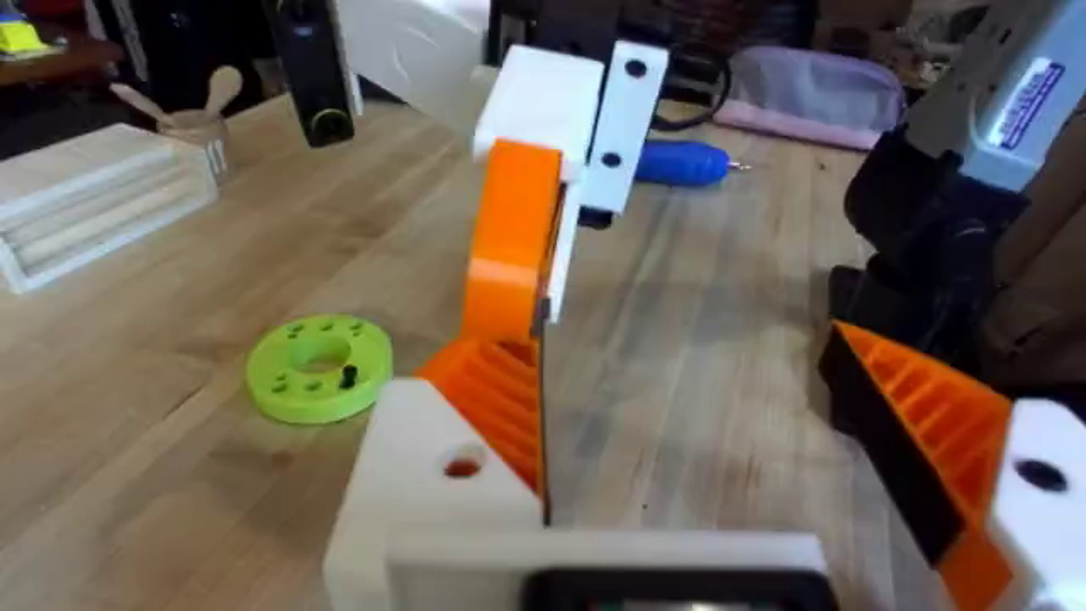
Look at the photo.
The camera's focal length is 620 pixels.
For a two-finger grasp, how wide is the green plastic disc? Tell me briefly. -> Looks like 8.8 cm.
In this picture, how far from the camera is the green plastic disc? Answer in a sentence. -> I'd estimate 40.9 cm.
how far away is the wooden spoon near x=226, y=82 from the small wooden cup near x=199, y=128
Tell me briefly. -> About 5.1 cm.
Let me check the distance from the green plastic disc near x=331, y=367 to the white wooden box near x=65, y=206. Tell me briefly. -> Close to 28.4 cm.
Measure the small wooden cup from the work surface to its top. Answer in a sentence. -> It stands 5.9 cm high.
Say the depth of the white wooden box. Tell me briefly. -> Estimated at 49.5 cm.
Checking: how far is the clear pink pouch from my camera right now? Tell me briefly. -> 76.9 cm from the camera.
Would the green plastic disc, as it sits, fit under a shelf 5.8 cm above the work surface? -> Yep
